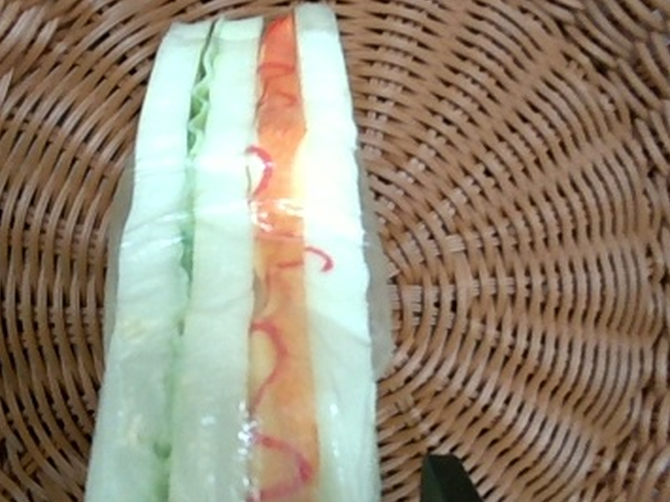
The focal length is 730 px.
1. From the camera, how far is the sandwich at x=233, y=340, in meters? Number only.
0.130
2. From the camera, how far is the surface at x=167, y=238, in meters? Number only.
0.146
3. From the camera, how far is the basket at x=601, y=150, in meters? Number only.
0.234
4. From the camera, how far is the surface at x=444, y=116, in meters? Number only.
0.225
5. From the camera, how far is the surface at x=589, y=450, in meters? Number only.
0.241
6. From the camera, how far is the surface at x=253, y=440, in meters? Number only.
0.120
